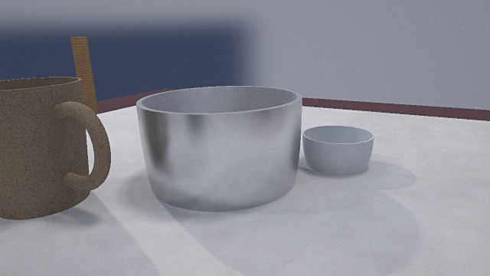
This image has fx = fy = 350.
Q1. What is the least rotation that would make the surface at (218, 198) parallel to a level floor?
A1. About 83 degrees.

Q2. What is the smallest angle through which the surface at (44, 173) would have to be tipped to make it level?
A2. About 86 degrees.

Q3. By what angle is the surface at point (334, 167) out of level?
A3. About 76 degrees.

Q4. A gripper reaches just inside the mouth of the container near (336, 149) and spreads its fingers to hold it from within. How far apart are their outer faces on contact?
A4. About 5.8 centimetres.

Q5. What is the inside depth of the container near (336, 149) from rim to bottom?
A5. About 2.5 centimetres.

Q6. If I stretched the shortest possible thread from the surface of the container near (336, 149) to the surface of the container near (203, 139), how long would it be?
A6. About 1.0 centimetres.

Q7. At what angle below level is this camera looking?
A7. About 16 degrees.

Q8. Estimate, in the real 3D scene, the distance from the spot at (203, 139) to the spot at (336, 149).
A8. About 11.7 centimetres.

